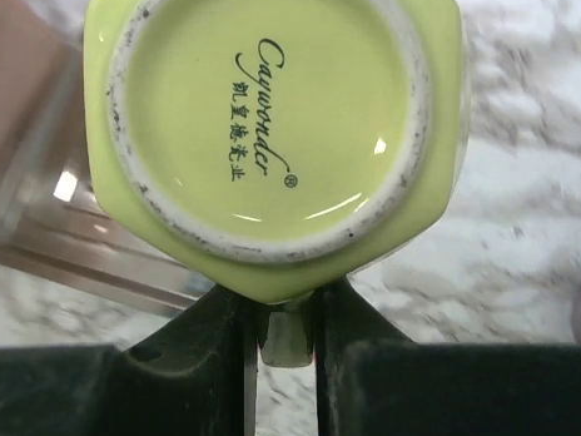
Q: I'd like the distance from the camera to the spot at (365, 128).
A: 7.1 cm
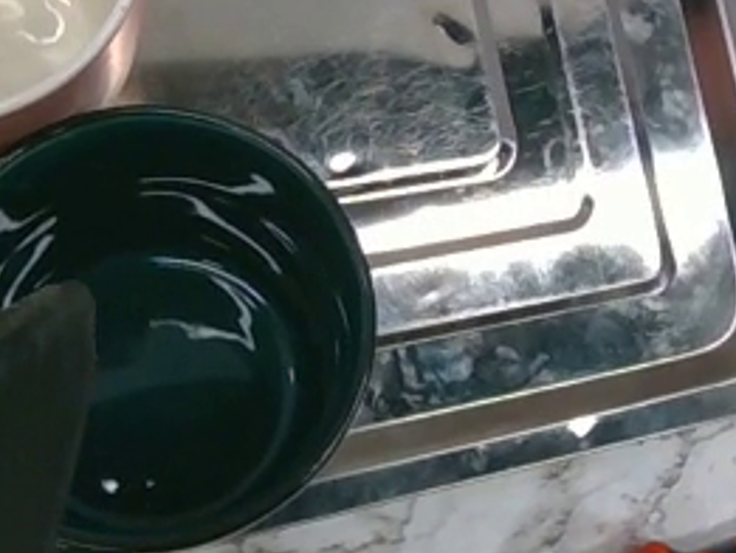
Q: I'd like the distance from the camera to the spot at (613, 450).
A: 33.0 cm
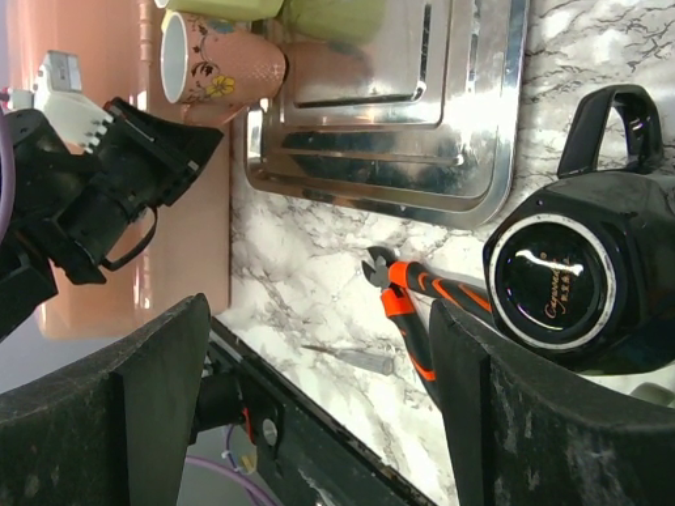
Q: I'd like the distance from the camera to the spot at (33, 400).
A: 7.8 cm
